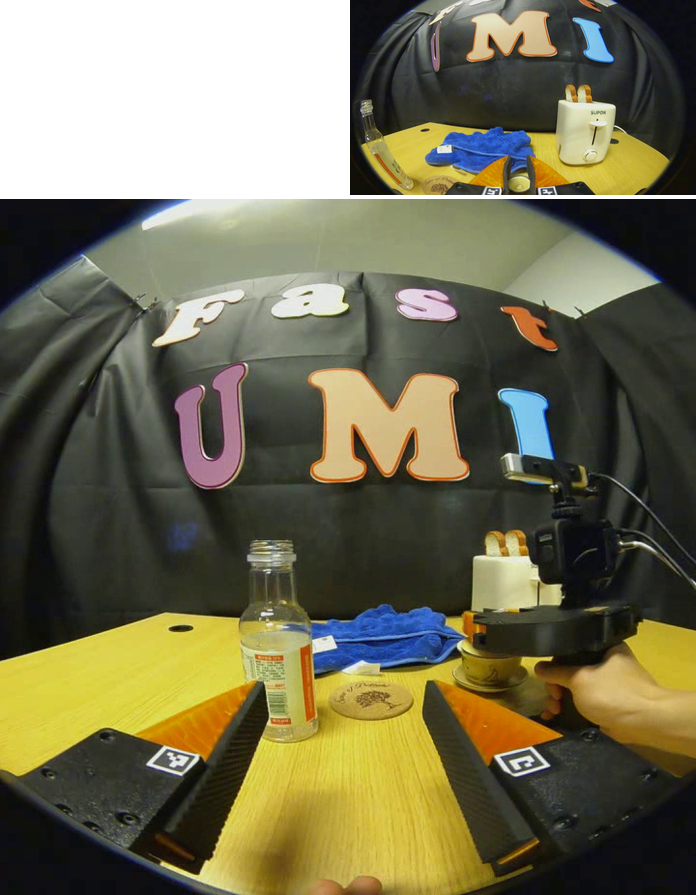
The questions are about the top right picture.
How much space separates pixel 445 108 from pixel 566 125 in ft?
1.934

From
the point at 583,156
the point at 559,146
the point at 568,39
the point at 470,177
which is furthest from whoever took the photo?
the point at 568,39

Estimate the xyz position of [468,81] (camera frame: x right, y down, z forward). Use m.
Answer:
(-0.243, -0.086, 0.448)

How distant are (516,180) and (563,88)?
39.6 centimetres

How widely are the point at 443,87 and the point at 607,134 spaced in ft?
2.266

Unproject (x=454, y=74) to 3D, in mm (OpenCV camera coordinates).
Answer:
(-326, -132, 448)

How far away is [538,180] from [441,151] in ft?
0.936

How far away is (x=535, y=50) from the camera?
0.404m

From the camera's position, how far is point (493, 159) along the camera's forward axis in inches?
7.44

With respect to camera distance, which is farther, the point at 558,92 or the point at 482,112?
the point at 482,112

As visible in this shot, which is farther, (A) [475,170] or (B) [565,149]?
(B) [565,149]

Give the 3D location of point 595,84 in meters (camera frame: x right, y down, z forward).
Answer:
(0.304, -0.073, 0.389)

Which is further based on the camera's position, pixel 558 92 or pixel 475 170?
pixel 558 92

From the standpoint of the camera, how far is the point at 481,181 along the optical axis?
66 mm

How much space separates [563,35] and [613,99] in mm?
384

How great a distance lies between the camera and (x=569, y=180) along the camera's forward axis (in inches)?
6.07

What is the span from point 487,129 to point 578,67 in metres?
0.514

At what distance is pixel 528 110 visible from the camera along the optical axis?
451 millimetres

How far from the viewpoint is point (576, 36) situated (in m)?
0.382

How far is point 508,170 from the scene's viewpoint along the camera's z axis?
9.7cm

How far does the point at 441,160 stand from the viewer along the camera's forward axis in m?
0.175

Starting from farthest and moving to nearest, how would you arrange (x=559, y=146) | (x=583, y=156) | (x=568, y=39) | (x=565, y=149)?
(x=568, y=39) → (x=559, y=146) → (x=565, y=149) → (x=583, y=156)

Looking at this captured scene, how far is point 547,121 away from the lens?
45.3 cm
